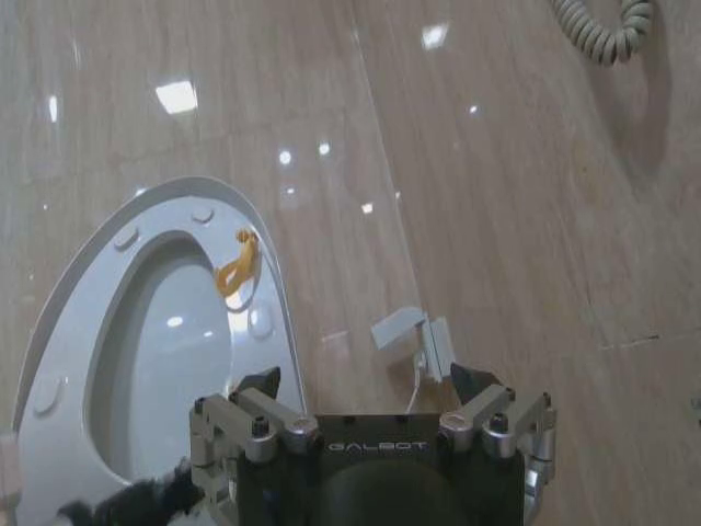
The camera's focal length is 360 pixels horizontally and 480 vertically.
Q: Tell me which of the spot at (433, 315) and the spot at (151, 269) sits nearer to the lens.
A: The spot at (151, 269).
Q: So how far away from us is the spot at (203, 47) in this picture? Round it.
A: 94 centimetres.
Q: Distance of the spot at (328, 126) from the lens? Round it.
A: 88 centimetres.
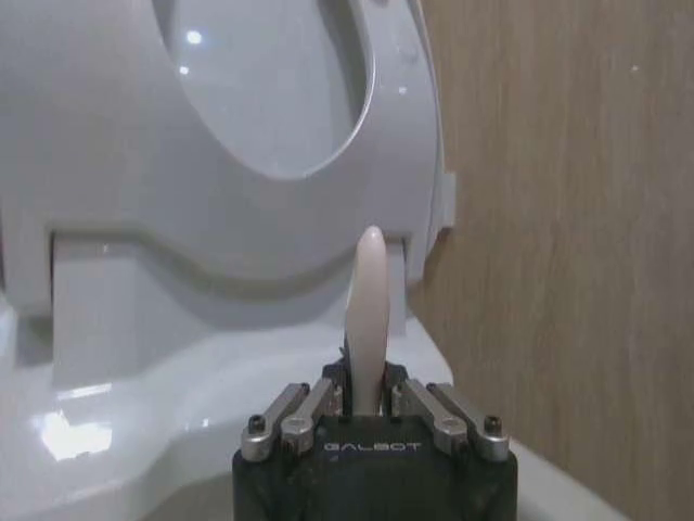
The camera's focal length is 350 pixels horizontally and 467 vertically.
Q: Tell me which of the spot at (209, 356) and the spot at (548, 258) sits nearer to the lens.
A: The spot at (209, 356).
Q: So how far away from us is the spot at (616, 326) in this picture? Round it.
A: 44 centimetres.
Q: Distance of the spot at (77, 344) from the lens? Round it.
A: 24 centimetres.
